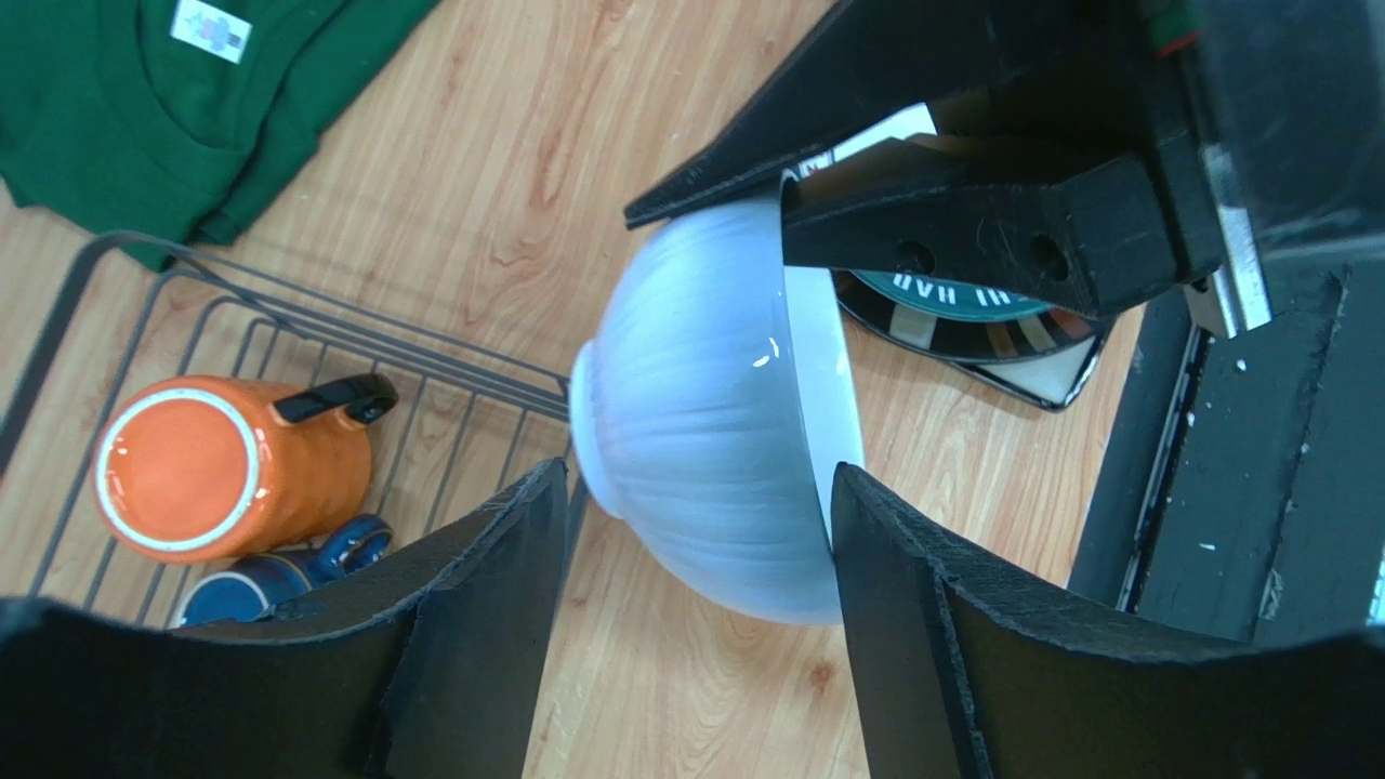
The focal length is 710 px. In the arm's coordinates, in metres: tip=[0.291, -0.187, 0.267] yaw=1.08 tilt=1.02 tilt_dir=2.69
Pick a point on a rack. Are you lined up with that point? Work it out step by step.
Rack: at (374, 332)
Where the gripper would land if lowered straight down: (698, 485)
Error right in the picture: about -0.212 m
Error up in the picture: about 0.092 m
Picture right, in the arm's axes = (cos(yaw), sin(yaw)) = (cos(1.08), sin(1.08)) = (0.471, 0.882)
Picture up, in the arm's axes = (-sin(yaw), cos(yaw)) = (-0.882, 0.471)
Move = error right * picture right + error up * picture up = -0.212 * (0.471, 0.882) + 0.092 * (-0.882, 0.471) = (-0.181, -0.144) m
New position = tip + move = (0.291, -0.187) + (-0.181, -0.144) = (0.110, -0.331) m
Length of the move = sqrt((-0.181)^2 + (-0.144)^2) = 0.231 m
Lined up (within 0.02 m)? 0.231 >= 0.02, so no
